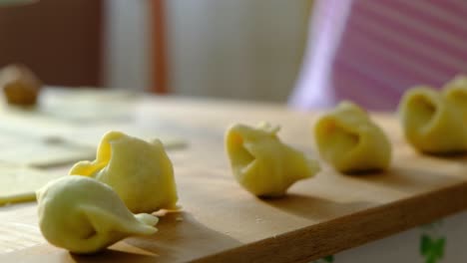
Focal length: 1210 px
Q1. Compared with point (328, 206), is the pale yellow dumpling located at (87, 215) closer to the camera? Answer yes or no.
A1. Yes

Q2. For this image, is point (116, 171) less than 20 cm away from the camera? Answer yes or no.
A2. No

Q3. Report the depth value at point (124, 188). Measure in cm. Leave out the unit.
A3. 44.1

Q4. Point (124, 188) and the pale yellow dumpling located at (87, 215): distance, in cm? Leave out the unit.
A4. 4.5

